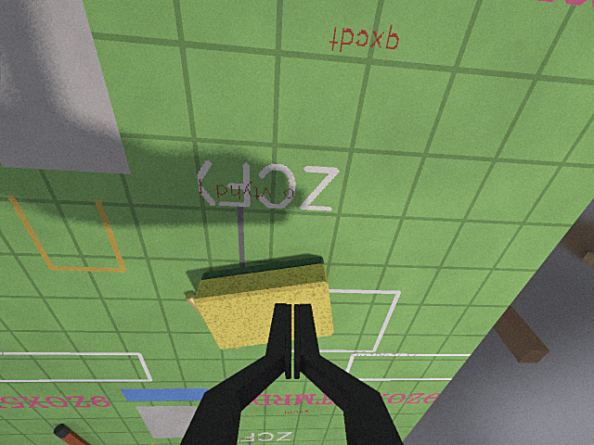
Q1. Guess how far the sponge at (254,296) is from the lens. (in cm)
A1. 16.7 cm

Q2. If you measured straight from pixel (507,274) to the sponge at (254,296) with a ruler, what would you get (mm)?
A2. 189 mm

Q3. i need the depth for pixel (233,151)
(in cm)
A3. 14.3 cm

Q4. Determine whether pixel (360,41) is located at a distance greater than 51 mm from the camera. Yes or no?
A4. yes

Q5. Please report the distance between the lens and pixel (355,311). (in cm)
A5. 22.1 cm

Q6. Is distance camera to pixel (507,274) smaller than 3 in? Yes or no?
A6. no

